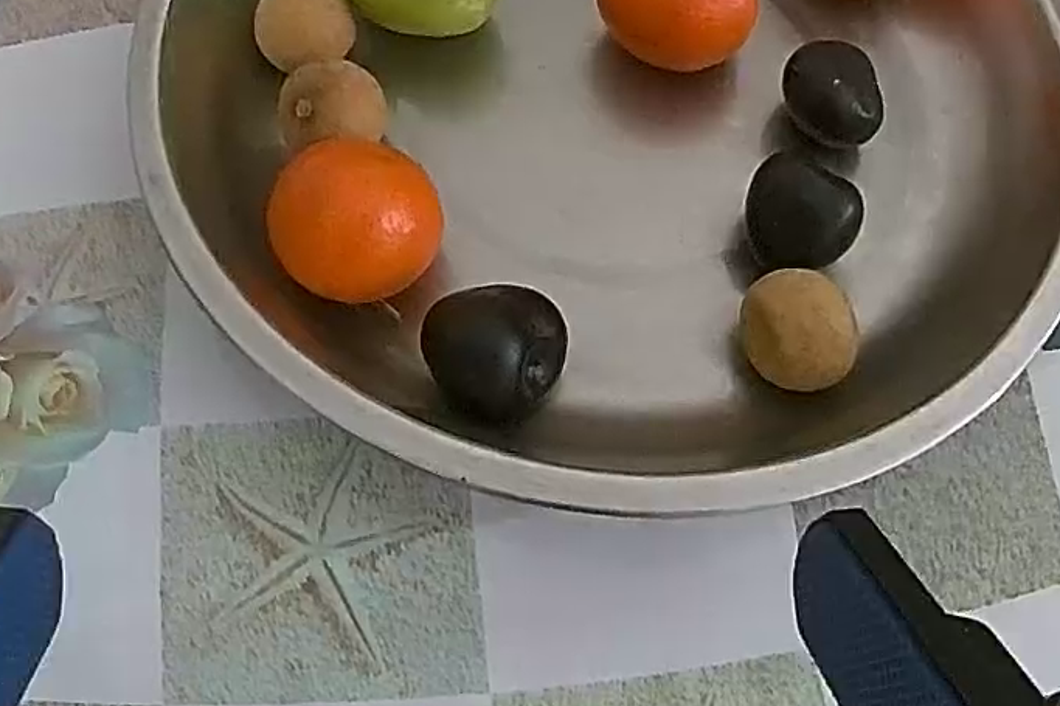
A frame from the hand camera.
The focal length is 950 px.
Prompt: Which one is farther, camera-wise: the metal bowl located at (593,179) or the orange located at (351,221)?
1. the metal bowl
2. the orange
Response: 1

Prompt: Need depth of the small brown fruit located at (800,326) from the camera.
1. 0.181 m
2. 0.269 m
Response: 1

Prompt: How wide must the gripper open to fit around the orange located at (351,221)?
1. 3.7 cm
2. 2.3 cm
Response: 1

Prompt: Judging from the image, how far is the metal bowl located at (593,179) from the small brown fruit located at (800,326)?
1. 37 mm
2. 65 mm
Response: 2

